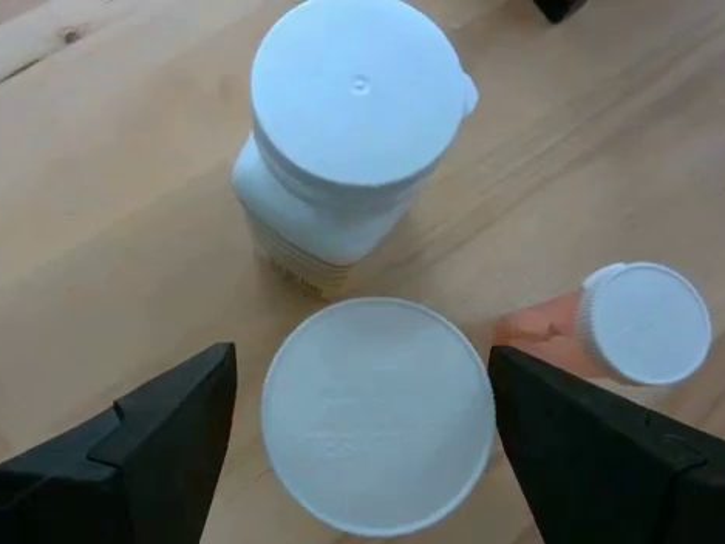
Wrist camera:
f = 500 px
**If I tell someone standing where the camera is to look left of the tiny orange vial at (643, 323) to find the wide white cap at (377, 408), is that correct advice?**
yes

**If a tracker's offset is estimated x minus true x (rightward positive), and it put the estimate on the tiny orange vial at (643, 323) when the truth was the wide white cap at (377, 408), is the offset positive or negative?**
positive

